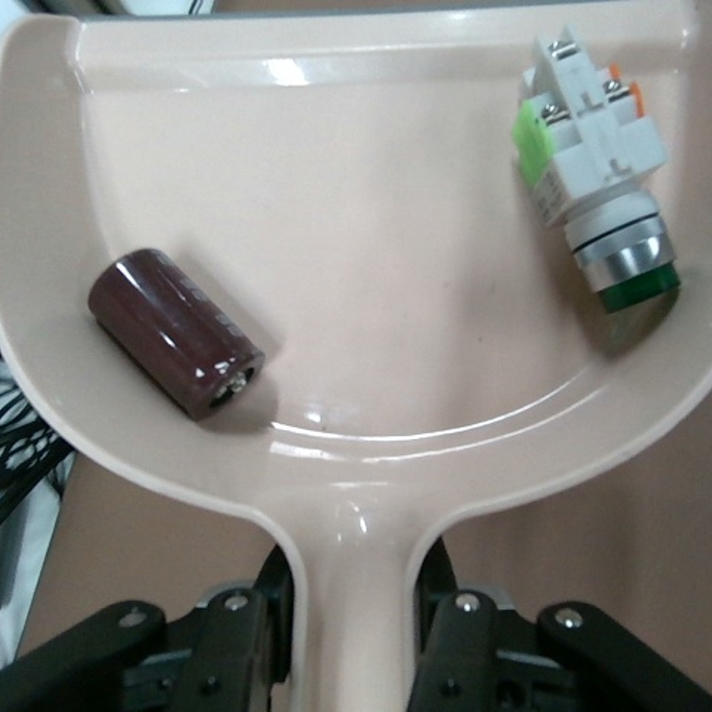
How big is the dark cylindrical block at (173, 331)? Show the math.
Actual span: about 6.0 cm
Endpoints: (109, 267), (236, 393)
Span in pixels = sqrt((236 - 109)^2 + (393 - 267)^2) = 179 px
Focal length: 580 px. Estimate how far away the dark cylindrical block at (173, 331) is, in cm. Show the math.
Distance from the camera = focal length * actual span / span in pixels = 580 * 6.0 / 179 = 19.4 cm
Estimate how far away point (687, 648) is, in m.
0.357
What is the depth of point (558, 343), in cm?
19.4
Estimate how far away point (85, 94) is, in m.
0.205
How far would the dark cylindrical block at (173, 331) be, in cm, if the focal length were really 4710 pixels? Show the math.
Distance from the camera = focal length * actual span / span in pixels = 4710 * 6.0 / 179 = 157.9 cm
